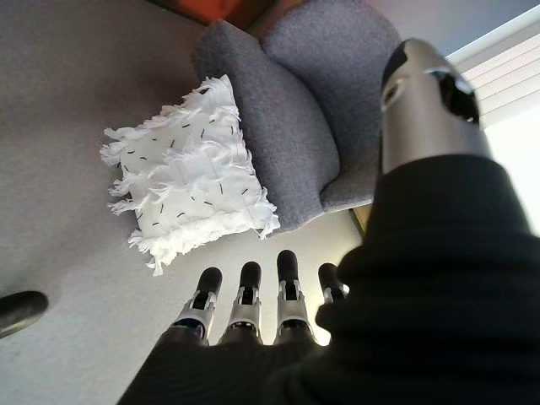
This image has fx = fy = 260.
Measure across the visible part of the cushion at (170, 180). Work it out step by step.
Real span ≈ 42.8 cm
Edges: (110, 203), (250, 152)
Span in pixels = √((250 − 110)² + (203 − 152)²) = 149 px
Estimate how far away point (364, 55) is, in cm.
103.7
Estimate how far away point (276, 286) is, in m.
1.145
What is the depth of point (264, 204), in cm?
67.8
